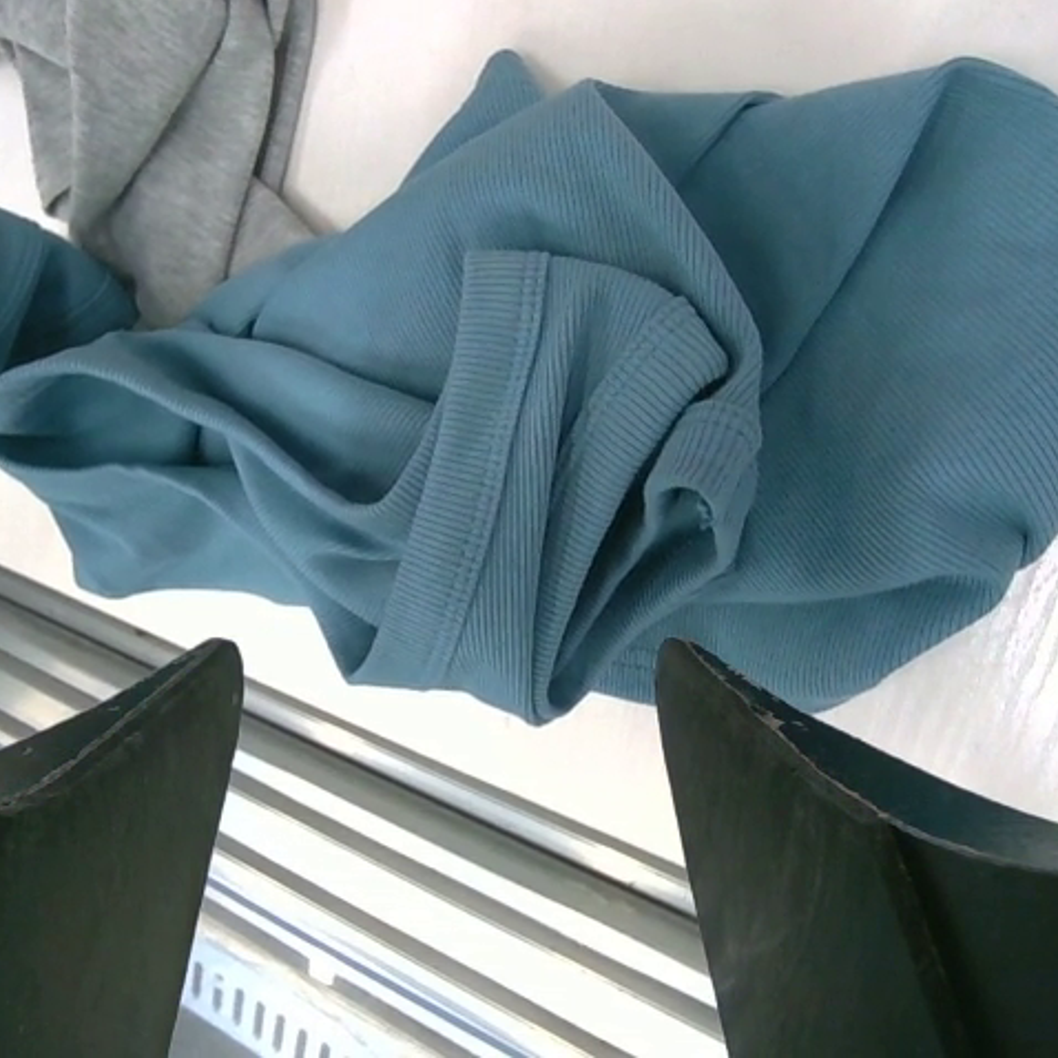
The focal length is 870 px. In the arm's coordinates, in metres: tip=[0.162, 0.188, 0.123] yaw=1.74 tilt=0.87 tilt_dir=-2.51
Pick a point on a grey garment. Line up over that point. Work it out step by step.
Grey garment: pixel (162, 96)
Spot straight below the gripper: (568, 595)
Offset right in the picture ≈ -0.139 m
Offset up in the picture ≈ 0.137 m
Picture right, in the arm's axes = (cos(yaw), sin(yaw)) = (cos(1.74), sin(1.74)) = (-0.168, 0.986)
Picture up, in the arm's axes = (-sin(yaw), cos(yaw)) = (-0.986, -0.168)
Move = offset right × picture right + offset up × picture up = -0.139 × (-0.168, 0.986) + 0.137 × (-0.986, -0.168) = (-0.112, -0.160) m
New position = tip + move = (0.162, 0.188) + (-0.112, -0.160) = (0.050, 0.028) m
Distance to move = √((-0.112)² + (-0.160)²) = 0.195 m
Lined up before moving (within 0.02 m)? 0.195 ≥ 0.02, so no
